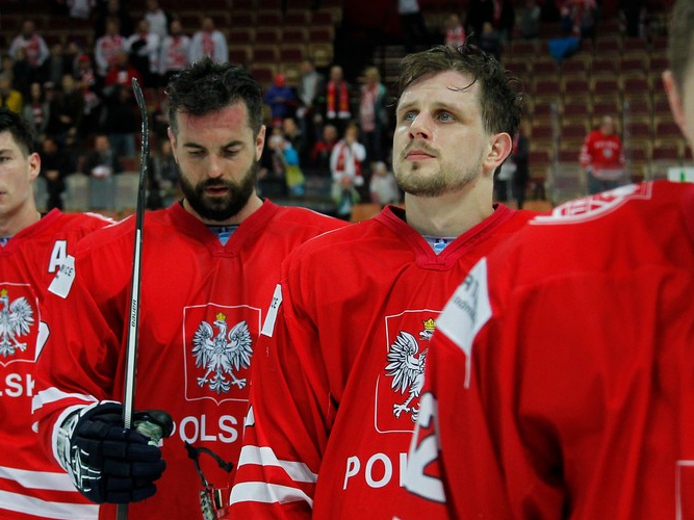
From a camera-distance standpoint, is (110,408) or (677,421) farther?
(110,408)

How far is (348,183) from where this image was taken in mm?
11442

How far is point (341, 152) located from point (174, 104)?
8.98 metres

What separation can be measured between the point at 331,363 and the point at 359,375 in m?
0.06

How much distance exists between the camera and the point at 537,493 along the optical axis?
1.30 metres

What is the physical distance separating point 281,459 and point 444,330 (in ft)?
3.08

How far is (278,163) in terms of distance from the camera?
40.3ft

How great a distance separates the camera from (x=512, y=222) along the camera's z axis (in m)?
2.52

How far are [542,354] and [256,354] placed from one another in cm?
116

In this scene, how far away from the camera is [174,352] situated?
2997 millimetres

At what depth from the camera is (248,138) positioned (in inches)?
123

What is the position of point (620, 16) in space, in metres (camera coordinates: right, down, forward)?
(3.51, -3.13, 16.15)

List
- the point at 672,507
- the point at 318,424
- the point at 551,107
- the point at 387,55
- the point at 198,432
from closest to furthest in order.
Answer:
1. the point at 672,507
2. the point at 318,424
3. the point at 198,432
4. the point at 551,107
5. the point at 387,55

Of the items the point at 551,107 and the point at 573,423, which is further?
the point at 551,107

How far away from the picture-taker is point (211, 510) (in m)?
2.71

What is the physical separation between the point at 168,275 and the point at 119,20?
14.2 meters

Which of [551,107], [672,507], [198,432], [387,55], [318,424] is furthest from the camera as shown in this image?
[387,55]

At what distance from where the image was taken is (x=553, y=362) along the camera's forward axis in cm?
128

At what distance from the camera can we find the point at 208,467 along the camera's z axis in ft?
9.75

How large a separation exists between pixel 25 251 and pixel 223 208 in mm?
780

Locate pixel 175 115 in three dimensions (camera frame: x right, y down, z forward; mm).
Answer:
(-428, -359, 3112)

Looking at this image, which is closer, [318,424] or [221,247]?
[318,424]

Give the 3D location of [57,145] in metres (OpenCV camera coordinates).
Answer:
(-2.95, -1.17, 12.72)
